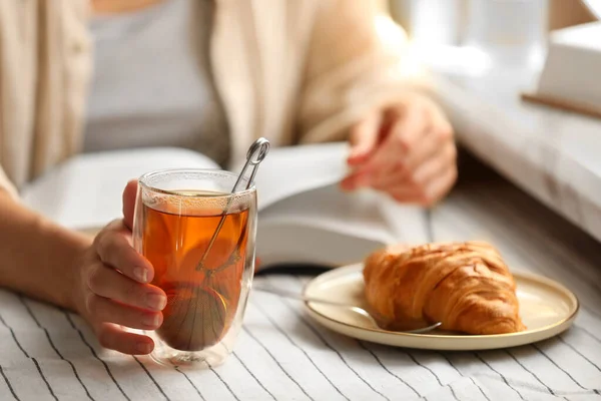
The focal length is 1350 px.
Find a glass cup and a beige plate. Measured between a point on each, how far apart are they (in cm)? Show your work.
Glass cup: at (197, 260), depth ≈ 83.2 cm
Beige plate: at (533, 310), depth ≈ 91.5 cm
Offset in the image plane ≈ 22.4 cm
Depth offset = 91.5 − 83.2 = 8.3 cm
Distance = √(offset in the image plane² + depth offset²) = √(22.4² + 8.3²) = 23.9 cm
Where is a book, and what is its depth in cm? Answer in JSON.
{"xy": [280, 196], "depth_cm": 109.7}
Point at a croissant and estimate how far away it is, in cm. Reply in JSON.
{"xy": [443, 288], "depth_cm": 87.0}
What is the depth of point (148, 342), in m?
0.847
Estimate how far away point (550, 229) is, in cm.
116.1
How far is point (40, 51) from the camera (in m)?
1.325
